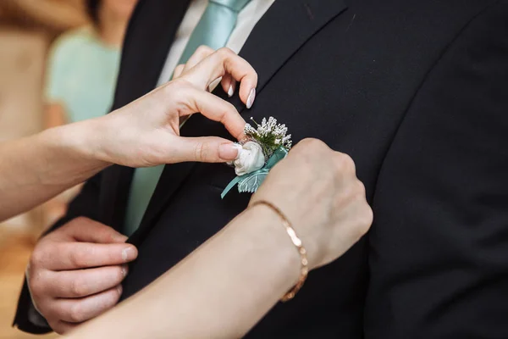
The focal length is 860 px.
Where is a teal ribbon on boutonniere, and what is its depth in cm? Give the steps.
Pixel: (256, 175)
Endpoints: (221, 198), (287, 151)
Size in the image = √((287 − 221)² + (198 − 151)²) = 81 px
Actual size ≈ 5.9 cm
Depth = focal length × actual size ÷ size in the image = 860 × 5.9 ÷ 81 = 62.6 cm
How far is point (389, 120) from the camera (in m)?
0.61
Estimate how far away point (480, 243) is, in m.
0.58
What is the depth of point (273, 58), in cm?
65.1
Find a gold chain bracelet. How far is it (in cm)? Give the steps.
Pixel: (295, 243)
Endpoints: (271, 202), (300, 287)
Size in the image = √((300 − 271)² + (287 − 202)²) = 90 px
Actual size ≈ 5.9 cm
Depth = focal length × actual size ÷ size in the image = 860 × 5.9 ÷ 90 = 56.4 cm
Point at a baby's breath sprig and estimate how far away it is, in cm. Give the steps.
Pixel: (269, 135)
Endpoints: (245, 125), (291, 144)
Size in the image = √((291 − 245)² + (144 − 125)²) = 50 px
Actual size ≈ 3.6 cm
Depth = focal length × actual size ÷ size in the image = 860 × 3.6 ÷ 50 = 61.9 cm
